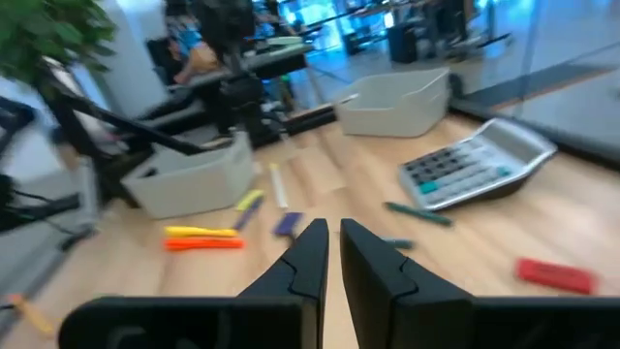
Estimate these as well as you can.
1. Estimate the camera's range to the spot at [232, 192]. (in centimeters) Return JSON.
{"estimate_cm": 50.4}
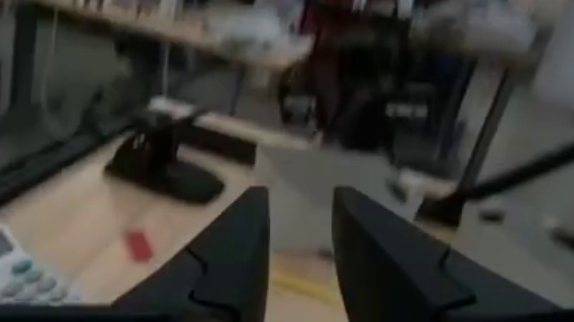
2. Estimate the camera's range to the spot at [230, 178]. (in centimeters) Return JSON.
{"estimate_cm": 73.5}
